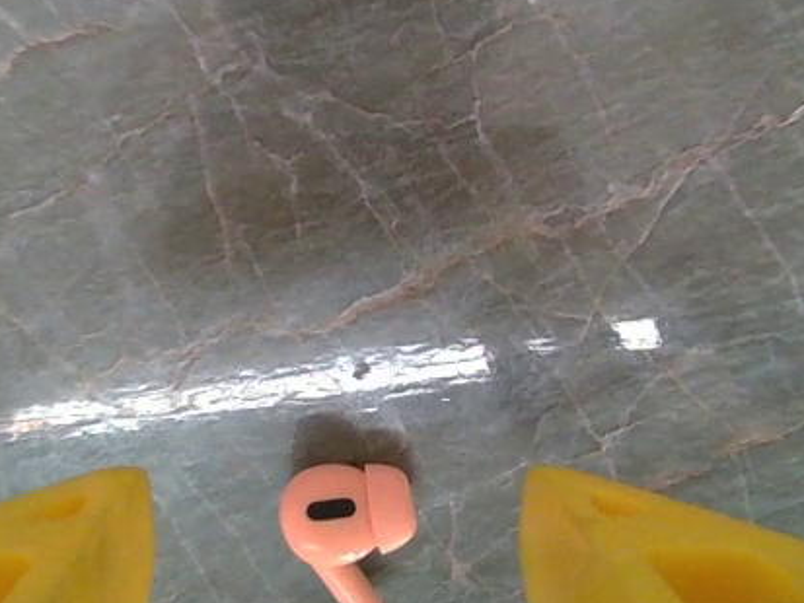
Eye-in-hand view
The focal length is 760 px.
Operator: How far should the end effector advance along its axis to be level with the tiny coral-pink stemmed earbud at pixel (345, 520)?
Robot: 17 mm
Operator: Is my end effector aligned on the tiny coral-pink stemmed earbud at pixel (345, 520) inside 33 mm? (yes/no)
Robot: Yes
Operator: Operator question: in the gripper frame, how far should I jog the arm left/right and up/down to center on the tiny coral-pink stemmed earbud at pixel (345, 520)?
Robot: 2 mm to the right, then 22 mm down
